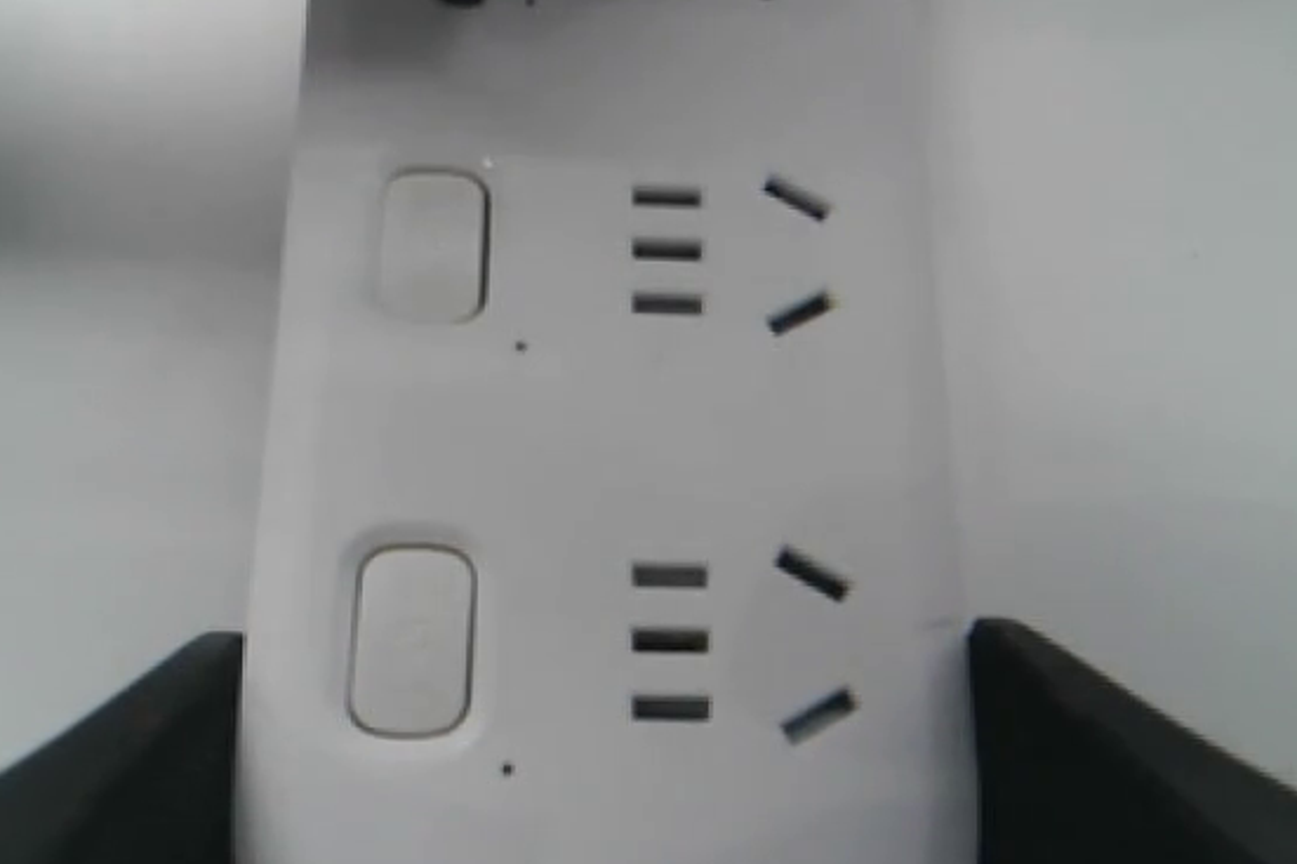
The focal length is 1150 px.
Query: Looking at this picture, how long is the end switch (meters)?
Result: 0.017 meters
Query: How broad is the end switch (meters)?
Result: 0.011 meters
Query: Camera distance of the power strip (meters)?
Result: 0.114 meters
Query: The end switch is how far from the camera (meters)?
Result: 0.107 meters
